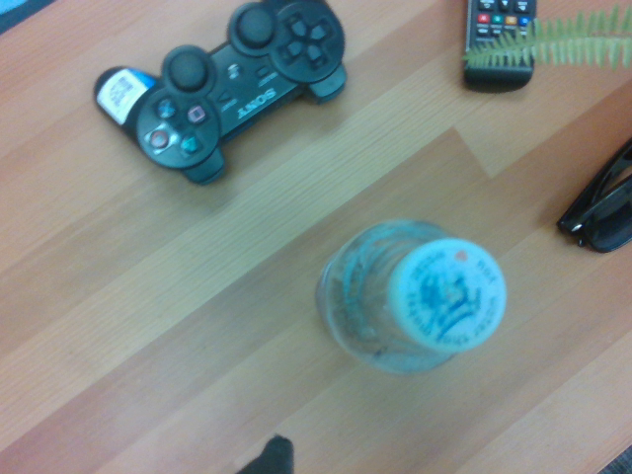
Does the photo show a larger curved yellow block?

No.

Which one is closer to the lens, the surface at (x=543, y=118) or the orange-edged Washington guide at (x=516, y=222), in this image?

No orange-edged Washington guide visible.

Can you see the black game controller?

Yes.

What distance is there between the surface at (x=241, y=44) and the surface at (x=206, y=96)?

3.6 centimeters.

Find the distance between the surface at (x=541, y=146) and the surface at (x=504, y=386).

16.1 centimeters.

